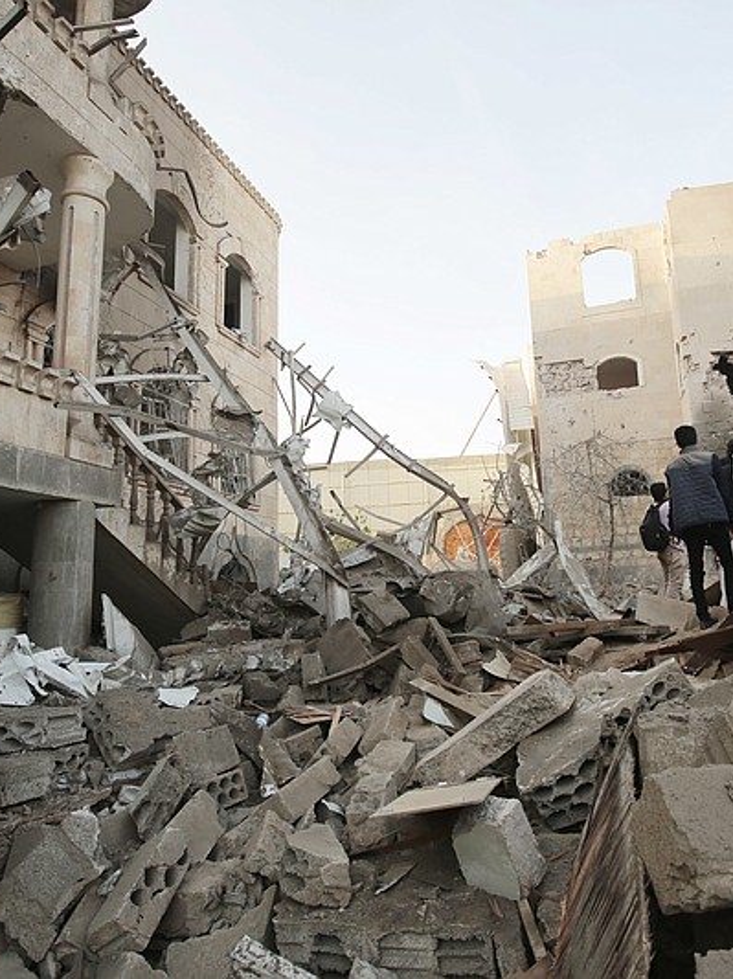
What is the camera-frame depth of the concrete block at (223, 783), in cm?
446.1
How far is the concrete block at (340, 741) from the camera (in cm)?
441.4
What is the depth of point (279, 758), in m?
4.609
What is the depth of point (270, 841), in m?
3.311
